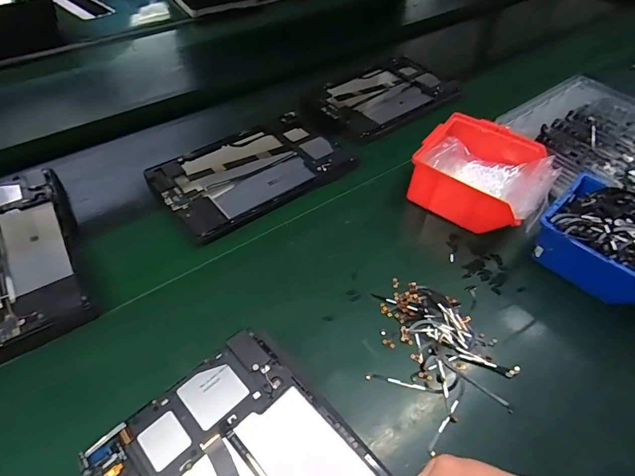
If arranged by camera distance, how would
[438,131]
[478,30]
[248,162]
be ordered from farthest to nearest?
1. [478,30]
2. [248,162]
3. [438,131]

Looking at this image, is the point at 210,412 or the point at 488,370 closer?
the point at 210,412

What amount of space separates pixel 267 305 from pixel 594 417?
313mm

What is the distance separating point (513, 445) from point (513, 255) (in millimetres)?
198

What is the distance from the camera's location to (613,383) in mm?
347

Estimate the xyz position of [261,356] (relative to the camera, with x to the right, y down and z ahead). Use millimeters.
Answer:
(-47, 99, 323)

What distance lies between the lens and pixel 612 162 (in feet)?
1.542

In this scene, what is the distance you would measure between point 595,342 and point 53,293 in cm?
51.9

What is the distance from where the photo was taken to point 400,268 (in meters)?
0.421

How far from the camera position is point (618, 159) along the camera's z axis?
0.476 metres

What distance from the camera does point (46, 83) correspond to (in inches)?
32.04

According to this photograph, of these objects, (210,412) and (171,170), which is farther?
(171,170)

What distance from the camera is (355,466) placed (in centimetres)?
27.9

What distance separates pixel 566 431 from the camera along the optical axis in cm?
32.0

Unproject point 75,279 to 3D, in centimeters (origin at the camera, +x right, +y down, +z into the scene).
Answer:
(-23.6, 4.0, 37.7)

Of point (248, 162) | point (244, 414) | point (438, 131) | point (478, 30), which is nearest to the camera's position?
point (244, 414)

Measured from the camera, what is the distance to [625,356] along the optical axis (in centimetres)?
36.4

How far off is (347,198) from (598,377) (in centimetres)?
30.8

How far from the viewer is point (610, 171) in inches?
18.30

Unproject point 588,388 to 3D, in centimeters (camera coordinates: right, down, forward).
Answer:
(24.2, 13.4, 34.5)

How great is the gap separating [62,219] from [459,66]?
1.518 metres

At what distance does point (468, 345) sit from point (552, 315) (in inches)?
3.84

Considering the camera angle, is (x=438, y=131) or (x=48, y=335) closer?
(x=48, y=335)
